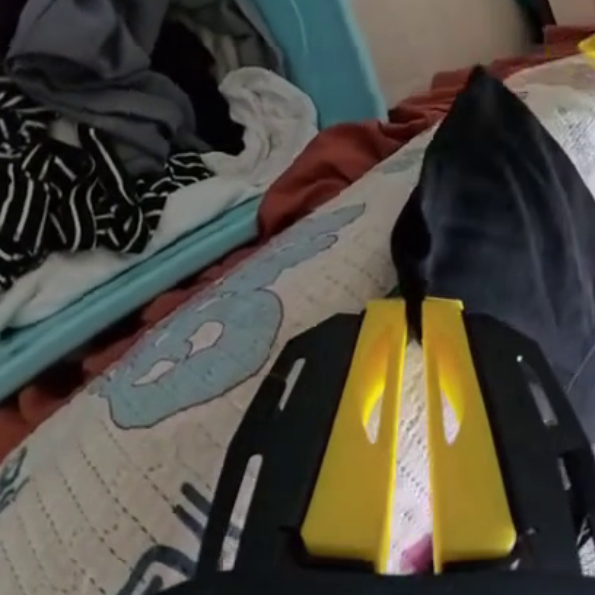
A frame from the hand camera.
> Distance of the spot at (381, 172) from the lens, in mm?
354 millimeters
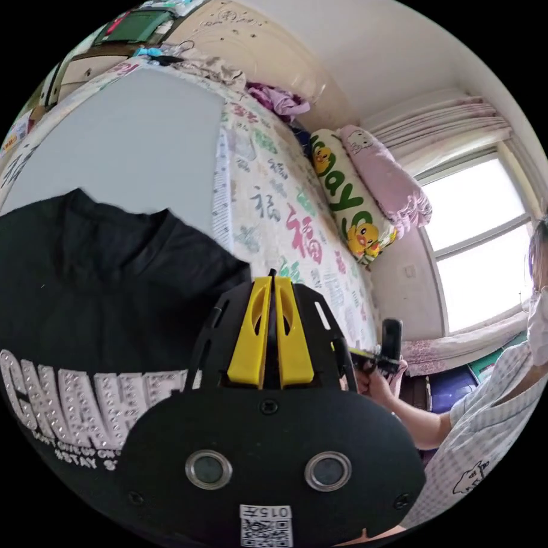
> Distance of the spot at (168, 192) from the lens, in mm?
318 millimeters
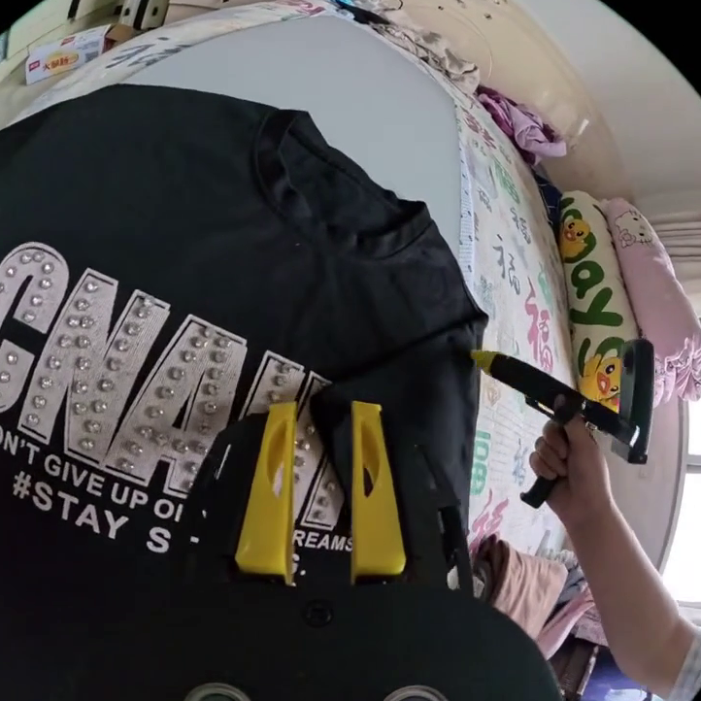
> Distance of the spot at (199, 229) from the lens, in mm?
204 millimeters
